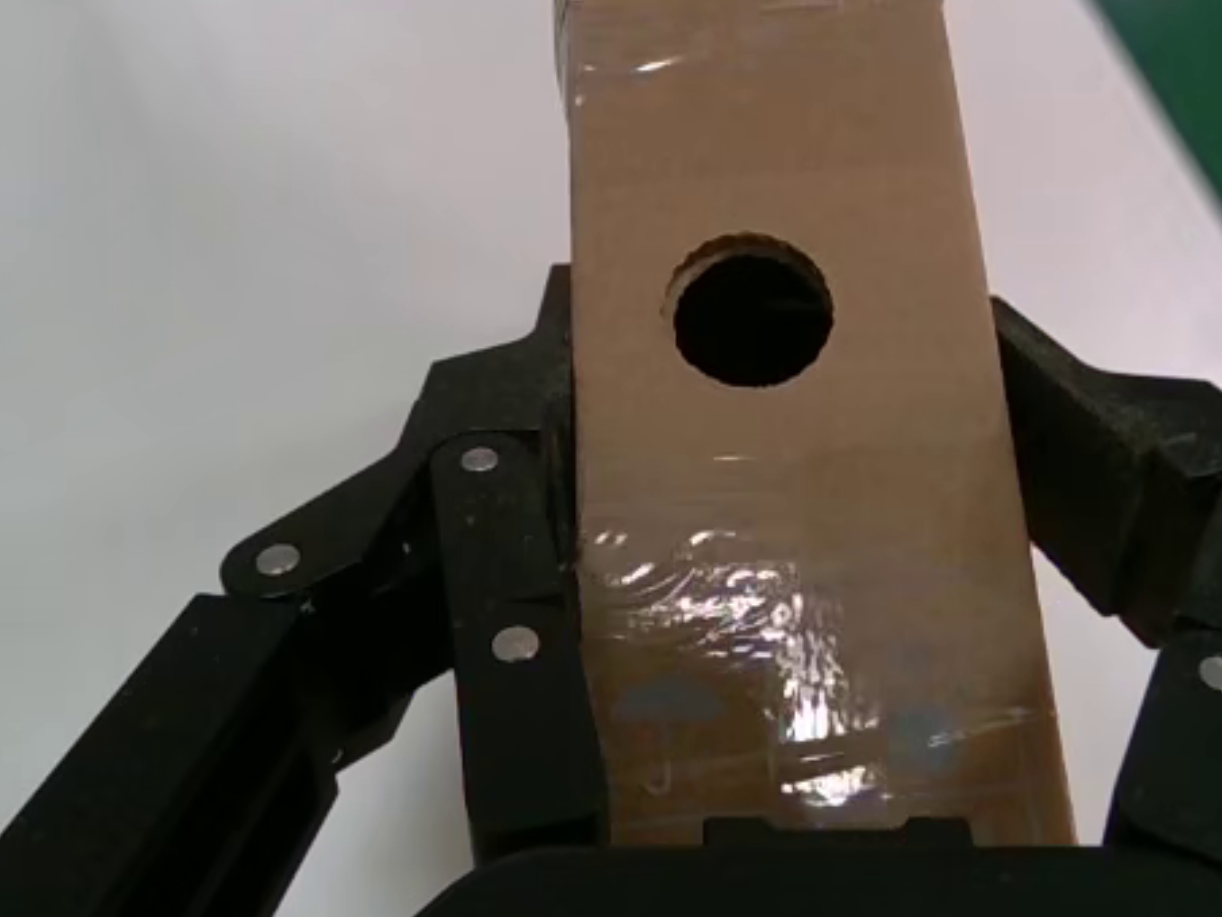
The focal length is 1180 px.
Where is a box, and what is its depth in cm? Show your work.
Pixel: (763, 96)
Endpoints: (574, 334), (983, 269)
Apparent span = √((983 - 574)² + (334 - 269)²) = 414 px
Physical span ≈ 4.7 cm
Distance from the camera = focal length × physical span / apparent span = 1180 × 4.7 / 414 = 13.4 cm
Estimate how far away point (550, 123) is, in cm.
41.9
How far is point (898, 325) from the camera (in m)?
0.133
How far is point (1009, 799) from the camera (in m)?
0.115
